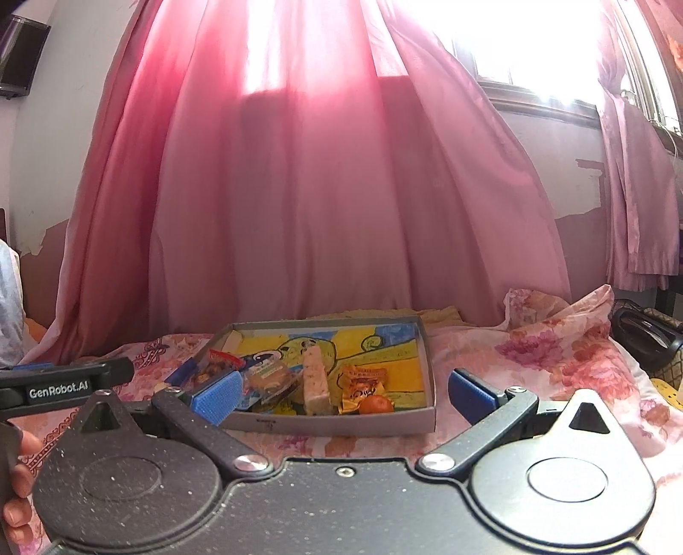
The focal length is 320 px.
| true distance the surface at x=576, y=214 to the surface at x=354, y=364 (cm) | 62.5 |
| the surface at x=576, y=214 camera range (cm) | 59.4 |
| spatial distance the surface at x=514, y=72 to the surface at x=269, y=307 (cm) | 83.8 |
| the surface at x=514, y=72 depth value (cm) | 56.5 |
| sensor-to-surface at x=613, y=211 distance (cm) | 53.5 |
